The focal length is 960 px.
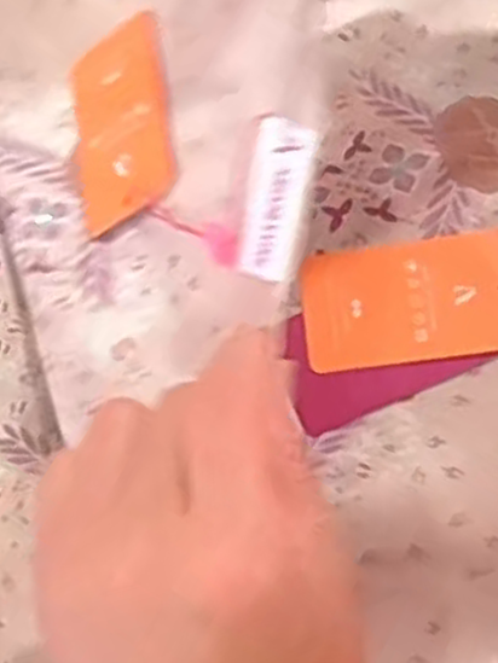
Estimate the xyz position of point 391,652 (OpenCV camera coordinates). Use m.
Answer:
(0.049, 0.112, 0.340)

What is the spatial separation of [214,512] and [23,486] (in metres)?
0.151

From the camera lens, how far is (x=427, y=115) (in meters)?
0.373

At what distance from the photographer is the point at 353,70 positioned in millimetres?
378

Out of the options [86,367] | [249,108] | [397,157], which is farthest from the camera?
[397,157]

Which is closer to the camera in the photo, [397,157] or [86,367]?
[86,367]

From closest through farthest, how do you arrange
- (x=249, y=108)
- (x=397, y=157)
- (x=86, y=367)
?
1. (x=249, y=108)
2. (x=86, y=367)
3. (x=397, y=157)

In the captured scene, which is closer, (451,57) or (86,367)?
(86,367)

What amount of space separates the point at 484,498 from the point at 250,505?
0.460 feet

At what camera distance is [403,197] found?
362mm

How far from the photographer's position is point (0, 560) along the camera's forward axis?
34.9 cm

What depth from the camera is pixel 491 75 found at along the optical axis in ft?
1.238

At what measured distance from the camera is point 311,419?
1.162 ft

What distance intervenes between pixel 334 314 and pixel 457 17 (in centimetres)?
13.5

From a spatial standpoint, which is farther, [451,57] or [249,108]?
[451,57]

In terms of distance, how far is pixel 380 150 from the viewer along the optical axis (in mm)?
371

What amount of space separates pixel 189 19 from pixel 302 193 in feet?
0.326

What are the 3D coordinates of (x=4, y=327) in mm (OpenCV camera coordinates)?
(-93, -2, 365)

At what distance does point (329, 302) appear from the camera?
0.361 m

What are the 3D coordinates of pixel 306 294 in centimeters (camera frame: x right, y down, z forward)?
(2.2, -1.4, 36.1)

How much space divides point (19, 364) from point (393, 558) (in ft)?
0.507

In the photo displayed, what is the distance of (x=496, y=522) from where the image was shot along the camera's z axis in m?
0.338

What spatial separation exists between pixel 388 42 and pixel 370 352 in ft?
0.412
